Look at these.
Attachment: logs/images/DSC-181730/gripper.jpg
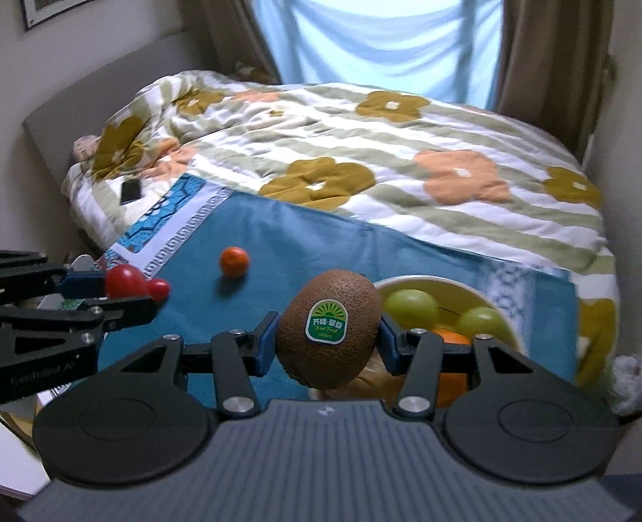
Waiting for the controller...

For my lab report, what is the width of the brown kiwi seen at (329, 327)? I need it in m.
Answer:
0.04
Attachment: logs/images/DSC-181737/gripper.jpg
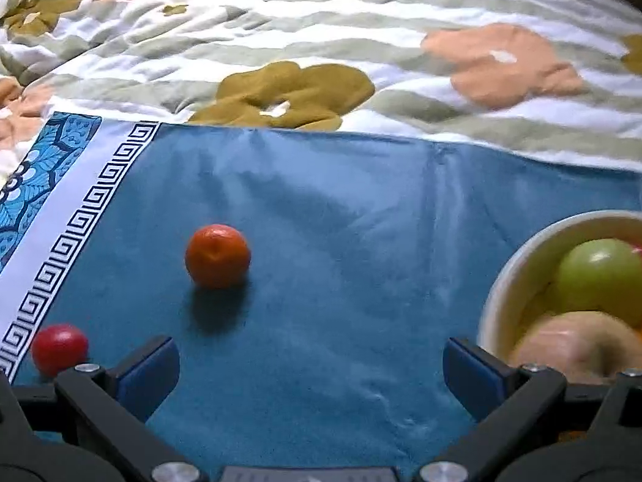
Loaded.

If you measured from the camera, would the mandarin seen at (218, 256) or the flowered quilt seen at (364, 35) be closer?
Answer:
mandarin
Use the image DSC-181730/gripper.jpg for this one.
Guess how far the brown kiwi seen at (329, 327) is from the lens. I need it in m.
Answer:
0.11
